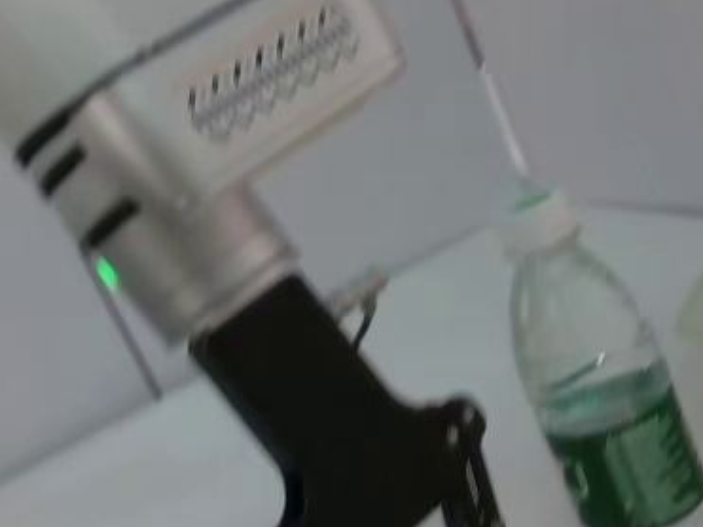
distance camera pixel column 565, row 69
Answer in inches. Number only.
37.6

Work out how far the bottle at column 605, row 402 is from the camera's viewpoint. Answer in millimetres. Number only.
463

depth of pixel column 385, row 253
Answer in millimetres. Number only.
1063

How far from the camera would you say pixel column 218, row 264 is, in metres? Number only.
0.381

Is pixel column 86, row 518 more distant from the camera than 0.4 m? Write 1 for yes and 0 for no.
1

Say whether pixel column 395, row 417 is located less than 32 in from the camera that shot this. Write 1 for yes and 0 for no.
1

